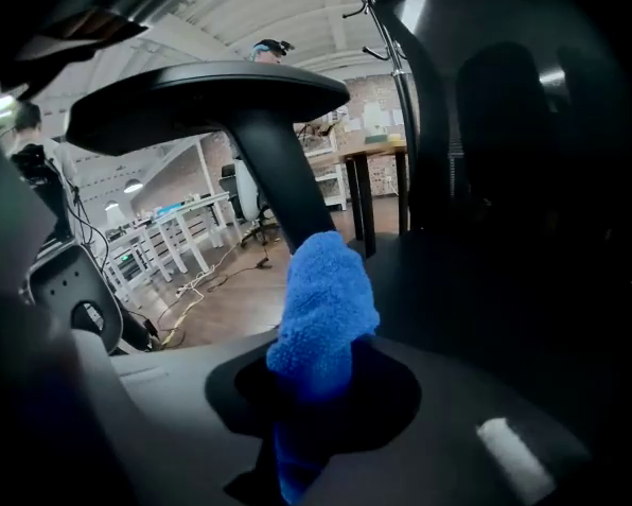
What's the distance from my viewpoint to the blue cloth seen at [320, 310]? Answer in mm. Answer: 73 millimetres
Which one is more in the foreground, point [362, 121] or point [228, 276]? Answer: point [228, 276]
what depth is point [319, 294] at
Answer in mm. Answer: 77 millimetres
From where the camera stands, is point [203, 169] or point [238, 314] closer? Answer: point [238, 314]
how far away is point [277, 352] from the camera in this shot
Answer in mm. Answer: 68 millimetres
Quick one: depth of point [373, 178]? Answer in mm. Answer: 2543 millimetres
